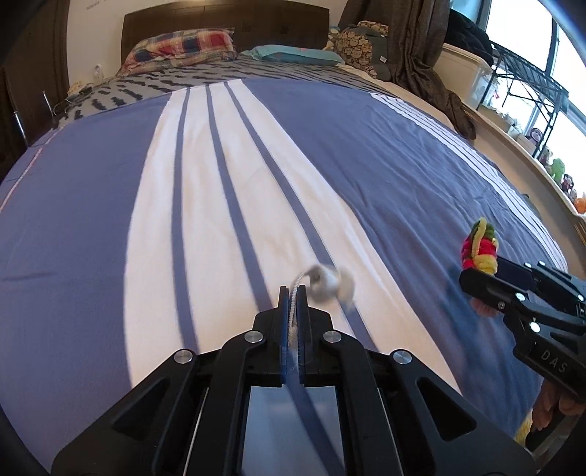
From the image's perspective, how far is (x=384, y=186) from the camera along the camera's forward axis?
24.1cm

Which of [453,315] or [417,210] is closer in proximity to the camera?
[453,315]

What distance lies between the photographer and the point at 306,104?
410mm

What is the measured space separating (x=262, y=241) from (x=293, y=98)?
0.397m

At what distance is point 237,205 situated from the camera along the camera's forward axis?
0.192 metres

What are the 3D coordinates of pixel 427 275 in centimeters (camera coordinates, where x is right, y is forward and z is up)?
(11.2, 16.5, -3.3)

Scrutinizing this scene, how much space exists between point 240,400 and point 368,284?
12.8 cm

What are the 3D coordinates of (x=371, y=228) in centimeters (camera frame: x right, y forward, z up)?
(6.9, 19.2, 0.7)

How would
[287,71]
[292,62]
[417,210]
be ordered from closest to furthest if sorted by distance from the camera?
[417,210] → [287,71] → [292,62]

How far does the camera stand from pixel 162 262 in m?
0.146

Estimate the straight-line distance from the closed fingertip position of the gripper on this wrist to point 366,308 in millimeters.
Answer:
53

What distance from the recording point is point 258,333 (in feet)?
0.259

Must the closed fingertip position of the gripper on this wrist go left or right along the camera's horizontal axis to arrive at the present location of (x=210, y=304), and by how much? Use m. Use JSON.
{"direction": "left", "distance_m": 0.053}

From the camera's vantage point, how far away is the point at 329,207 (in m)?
0.202

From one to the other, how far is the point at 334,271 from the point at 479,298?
0.347 ft

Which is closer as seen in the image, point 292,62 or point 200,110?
point 200,110

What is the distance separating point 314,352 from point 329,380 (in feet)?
0.038

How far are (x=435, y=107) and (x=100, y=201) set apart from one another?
1.284 metres

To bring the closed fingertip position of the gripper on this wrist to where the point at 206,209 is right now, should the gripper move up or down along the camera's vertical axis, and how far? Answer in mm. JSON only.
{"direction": "up", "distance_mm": 58}

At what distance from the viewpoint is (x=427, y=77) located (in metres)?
0.835

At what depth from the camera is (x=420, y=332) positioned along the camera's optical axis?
132 millimetres

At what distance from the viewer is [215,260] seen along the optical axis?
0.507 ft

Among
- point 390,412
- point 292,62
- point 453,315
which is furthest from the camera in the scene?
point 292,62

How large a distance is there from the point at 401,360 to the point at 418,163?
0.340 m

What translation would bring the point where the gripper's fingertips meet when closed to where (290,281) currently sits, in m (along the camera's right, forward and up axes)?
(-0.002, 0.021, 0.004)

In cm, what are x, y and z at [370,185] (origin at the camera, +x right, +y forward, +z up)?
(8.5, 23.8, 5.7)

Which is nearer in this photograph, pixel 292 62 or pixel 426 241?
pixel 426 241
